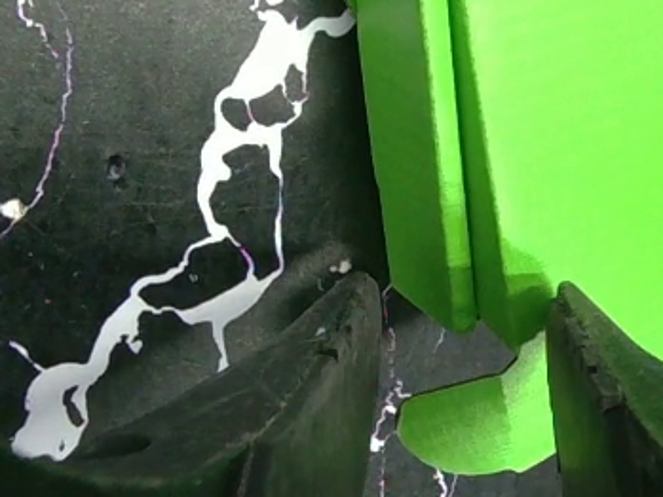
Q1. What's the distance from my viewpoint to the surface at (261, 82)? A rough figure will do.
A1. It's roughly 15 cm from the lens.

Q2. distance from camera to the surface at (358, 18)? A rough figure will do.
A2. Depth: 14 cm.

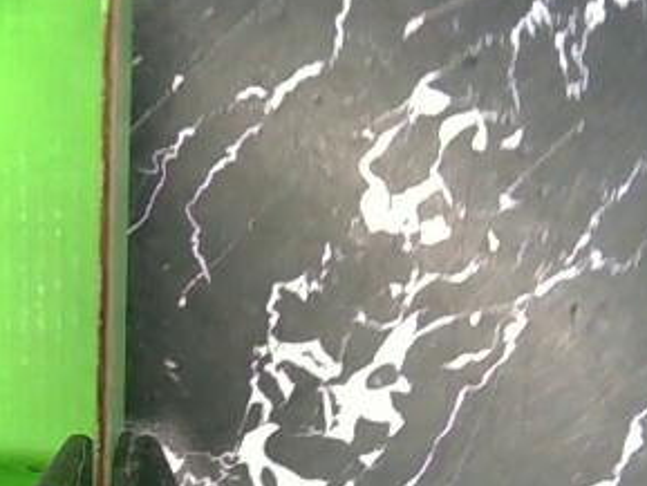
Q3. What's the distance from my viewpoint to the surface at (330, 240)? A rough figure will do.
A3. It's roughly 27 cm from the lens.

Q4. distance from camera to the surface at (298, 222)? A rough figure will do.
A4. Depth: 27 cm.

